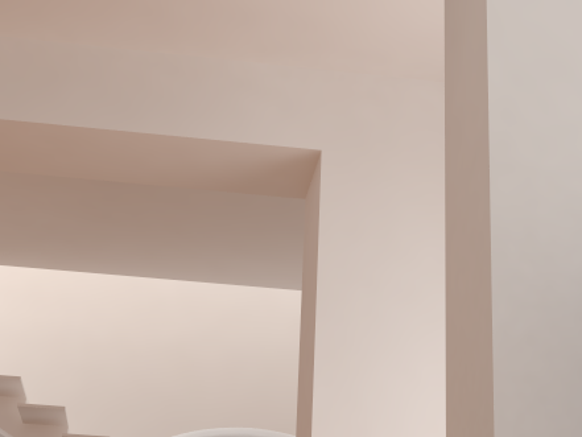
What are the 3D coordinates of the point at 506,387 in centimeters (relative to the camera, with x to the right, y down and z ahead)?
(40, 32, 217)

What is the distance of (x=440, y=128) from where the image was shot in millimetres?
5241

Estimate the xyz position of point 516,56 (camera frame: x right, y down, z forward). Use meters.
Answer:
(0.47, -0.33, 2.48)

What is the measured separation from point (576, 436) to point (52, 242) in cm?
543

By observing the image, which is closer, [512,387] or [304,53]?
[512,387]

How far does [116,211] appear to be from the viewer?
266 inches

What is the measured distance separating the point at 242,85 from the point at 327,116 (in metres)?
0.40

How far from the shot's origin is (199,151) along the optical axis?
5171 millimetres

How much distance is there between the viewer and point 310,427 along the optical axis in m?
4.64

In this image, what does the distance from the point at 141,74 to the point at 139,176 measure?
0.51 m

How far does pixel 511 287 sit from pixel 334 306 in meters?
2.59

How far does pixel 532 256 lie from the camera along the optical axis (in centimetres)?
229

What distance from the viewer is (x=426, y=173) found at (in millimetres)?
5139

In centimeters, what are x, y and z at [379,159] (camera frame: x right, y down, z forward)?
(38, -26, 514)

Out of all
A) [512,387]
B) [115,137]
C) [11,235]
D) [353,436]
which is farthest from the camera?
[11,235]

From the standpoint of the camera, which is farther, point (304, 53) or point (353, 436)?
point (304, 53)

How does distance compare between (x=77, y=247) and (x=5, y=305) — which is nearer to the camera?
(x=77, y=247)

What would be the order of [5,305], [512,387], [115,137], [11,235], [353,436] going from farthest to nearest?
[5,305], [11,235], [115,137], [353,436], [512,387]

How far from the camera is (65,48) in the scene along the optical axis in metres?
5.16

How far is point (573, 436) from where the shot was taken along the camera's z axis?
215 centimetres

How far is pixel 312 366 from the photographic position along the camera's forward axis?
4770 millimetres

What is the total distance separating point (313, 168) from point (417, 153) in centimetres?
47

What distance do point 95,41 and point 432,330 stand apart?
191 cm
